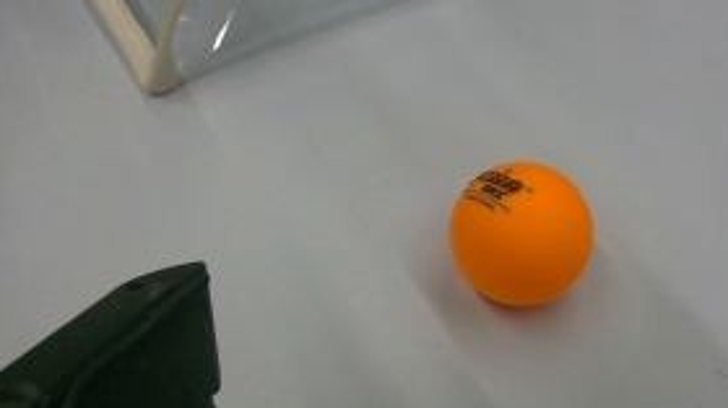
What's the distance from my viewpoint to the orange ping-pong ball? Answer in a sentence.
The z-distance from the camera to the orange ping-pong ball is 140 millimeters.

I need the width of the orange ping-pong ball. Answer in a sentence.
For the orange ping-pong ball, the width is 37 millimeters.

